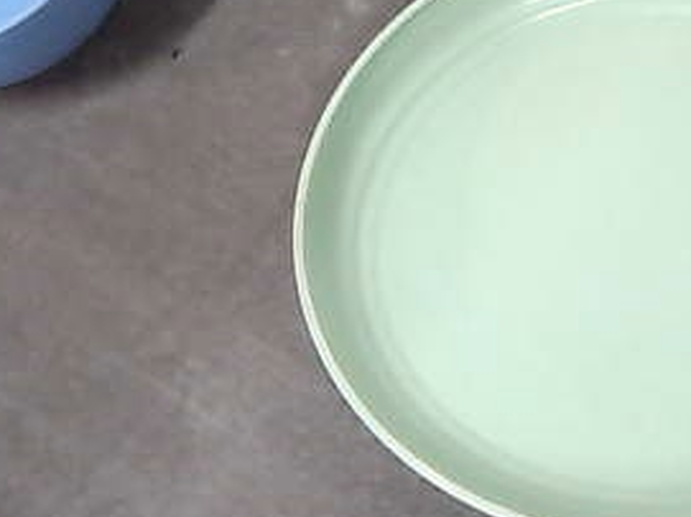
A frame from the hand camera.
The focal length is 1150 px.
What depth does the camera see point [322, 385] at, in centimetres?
About 36.1 cm.

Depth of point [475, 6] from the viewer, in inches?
About 15.2 in.

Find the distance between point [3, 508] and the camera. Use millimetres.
About 364 mm.

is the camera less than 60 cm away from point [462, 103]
Yes.

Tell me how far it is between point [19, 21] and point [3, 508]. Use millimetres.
About 160 mm.

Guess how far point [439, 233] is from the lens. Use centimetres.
About 37.0 cm.

